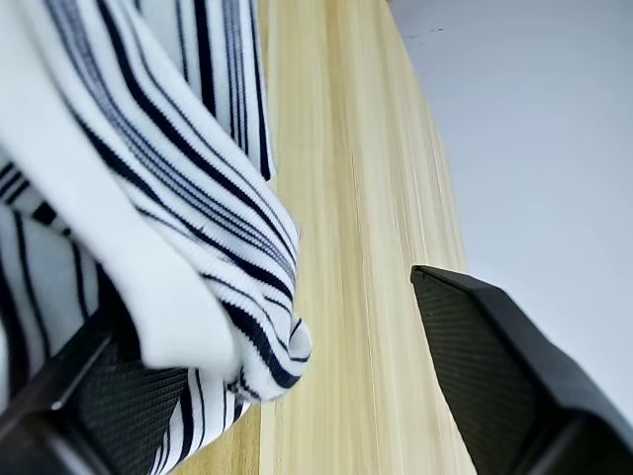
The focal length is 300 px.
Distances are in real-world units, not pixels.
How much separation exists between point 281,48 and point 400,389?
0.934 feet

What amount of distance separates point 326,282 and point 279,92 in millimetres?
129

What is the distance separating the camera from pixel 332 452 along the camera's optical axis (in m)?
0.167

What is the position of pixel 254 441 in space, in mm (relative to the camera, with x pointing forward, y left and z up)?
(122, 25, -76)

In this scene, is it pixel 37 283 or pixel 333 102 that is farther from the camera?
pixel 333 102

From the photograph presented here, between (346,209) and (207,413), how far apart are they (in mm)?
184

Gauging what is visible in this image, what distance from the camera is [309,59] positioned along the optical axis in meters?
0.250

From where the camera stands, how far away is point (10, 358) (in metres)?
0.067

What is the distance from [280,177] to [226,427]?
5.13 inches

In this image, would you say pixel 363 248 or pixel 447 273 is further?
pixel 363 248

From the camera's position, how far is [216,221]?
0.078 meters

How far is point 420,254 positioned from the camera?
1.387ft

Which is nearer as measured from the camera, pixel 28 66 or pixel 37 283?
pixel 28 66

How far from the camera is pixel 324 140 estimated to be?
0.798ft

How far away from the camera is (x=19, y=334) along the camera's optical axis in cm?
6.9

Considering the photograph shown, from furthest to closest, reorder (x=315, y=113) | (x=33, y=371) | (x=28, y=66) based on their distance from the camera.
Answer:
1. (x=315, y=113)
2. (x=33, y=371)
3. (x=28, y=66)

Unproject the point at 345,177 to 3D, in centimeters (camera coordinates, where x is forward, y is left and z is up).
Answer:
(26.1, -2.6, 6.7)

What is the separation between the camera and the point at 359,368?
0.697 ft

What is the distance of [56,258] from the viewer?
0.077 m

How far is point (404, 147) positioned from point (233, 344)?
0.465 meters

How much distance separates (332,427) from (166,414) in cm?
12.4

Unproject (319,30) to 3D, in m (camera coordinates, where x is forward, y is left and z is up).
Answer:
(0.283, -0.004, 0.211)

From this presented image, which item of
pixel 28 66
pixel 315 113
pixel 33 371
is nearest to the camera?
pixel 28 66
